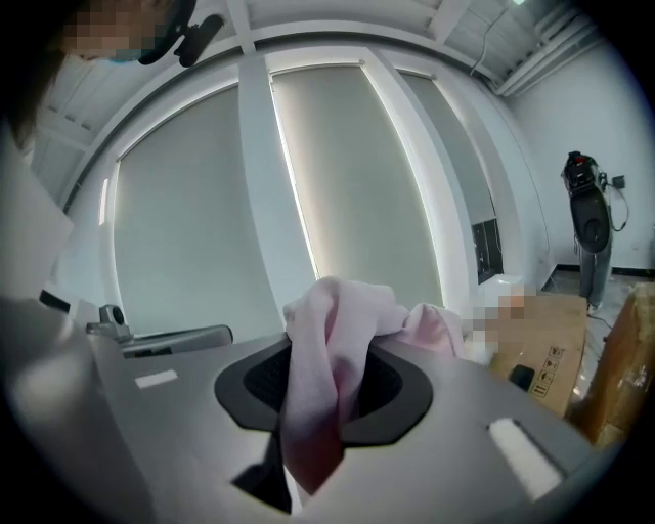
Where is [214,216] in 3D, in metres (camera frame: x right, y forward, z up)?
(-0.666, 0.768, 0.236)

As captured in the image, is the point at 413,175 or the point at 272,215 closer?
the point at 272,215

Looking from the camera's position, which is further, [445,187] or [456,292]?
[456,292]

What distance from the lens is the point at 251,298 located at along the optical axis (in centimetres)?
79.9

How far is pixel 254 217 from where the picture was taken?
25.52 inches

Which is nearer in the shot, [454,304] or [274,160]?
[274,160]

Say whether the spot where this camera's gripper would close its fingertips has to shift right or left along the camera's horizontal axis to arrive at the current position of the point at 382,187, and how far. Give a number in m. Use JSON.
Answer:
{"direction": "right", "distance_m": 0.323}

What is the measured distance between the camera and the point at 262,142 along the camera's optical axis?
24.90 inches

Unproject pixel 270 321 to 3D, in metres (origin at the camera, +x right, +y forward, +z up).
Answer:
(-0.329, 0.810, -0.369)

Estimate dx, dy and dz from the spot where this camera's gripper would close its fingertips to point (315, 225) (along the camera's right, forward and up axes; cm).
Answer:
(-6.3, 71.4, 22.1)

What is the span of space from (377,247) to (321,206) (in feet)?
1.255

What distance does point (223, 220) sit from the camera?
2.541 feet

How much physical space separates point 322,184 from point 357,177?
0.208 metres

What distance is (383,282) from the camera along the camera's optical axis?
2.818 ft

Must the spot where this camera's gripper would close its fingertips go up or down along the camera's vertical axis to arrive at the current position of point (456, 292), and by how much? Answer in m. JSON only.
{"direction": "down", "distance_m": 0.163}

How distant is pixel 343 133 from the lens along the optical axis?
0.814 meters

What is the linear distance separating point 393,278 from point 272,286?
66.1 centimetres

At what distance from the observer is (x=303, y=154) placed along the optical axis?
801 mm

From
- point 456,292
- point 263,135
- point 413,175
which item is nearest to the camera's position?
point 263,135

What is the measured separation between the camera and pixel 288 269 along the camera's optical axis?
659mm

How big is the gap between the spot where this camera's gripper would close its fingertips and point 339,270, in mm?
733

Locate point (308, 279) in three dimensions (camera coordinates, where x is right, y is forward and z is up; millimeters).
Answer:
(-87, 664, -100)

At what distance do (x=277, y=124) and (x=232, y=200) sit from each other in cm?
48.0

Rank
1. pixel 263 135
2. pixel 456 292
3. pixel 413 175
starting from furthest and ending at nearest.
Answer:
pixel 413 175 > pixel 456 292 > pixel 263 135

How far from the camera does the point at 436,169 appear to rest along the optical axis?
2.309 feet

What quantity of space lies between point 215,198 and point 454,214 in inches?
53.59

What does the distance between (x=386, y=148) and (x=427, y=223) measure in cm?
54.6
